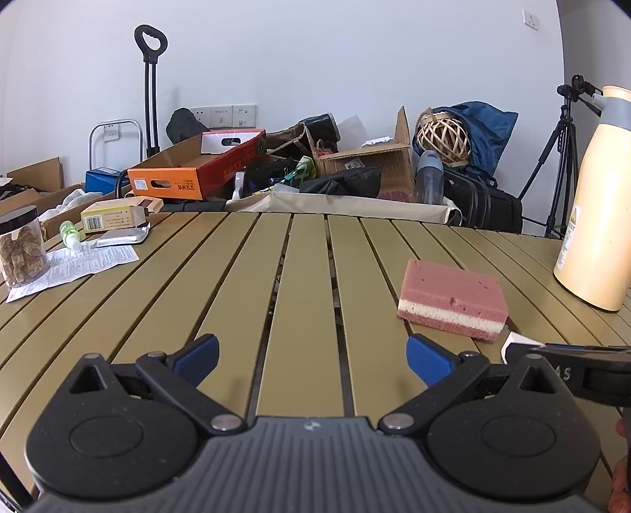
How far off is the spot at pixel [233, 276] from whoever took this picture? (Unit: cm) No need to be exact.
31 centimeters
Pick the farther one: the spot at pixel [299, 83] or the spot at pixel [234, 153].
the spot at pixel [299, 83]
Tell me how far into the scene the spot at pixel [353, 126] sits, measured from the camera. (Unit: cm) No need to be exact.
86 centimeters
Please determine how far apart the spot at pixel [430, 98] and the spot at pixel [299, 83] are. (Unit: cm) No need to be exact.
49 centimeters
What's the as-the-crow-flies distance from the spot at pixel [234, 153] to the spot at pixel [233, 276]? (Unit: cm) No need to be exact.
44 centimeters
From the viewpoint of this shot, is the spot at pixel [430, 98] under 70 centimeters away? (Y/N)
N
